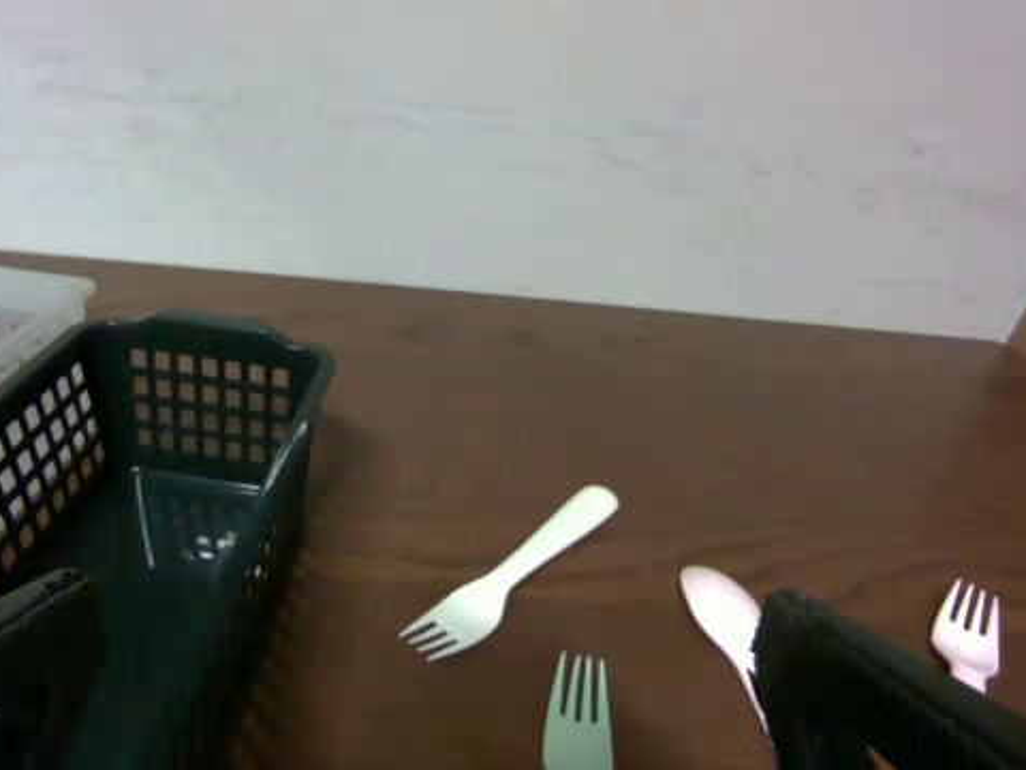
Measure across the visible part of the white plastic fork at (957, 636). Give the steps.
Real size ≈ 3.1 cm
Edges: (933, 636), (999, 636)
Size in pixels = 999 - 933 = 66 px
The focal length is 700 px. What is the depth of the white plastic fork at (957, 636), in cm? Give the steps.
Depth = focal length × real size / size in pixels = 700 × 3.1 / 66 = 32.9 cm
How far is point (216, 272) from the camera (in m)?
0.610
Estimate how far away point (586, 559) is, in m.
0.349
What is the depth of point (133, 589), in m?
0.306
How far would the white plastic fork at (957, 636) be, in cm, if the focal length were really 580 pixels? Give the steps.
Depth = focal length × real size / size in pixels = 580 × 3.1 / 66 = 27.2 cm
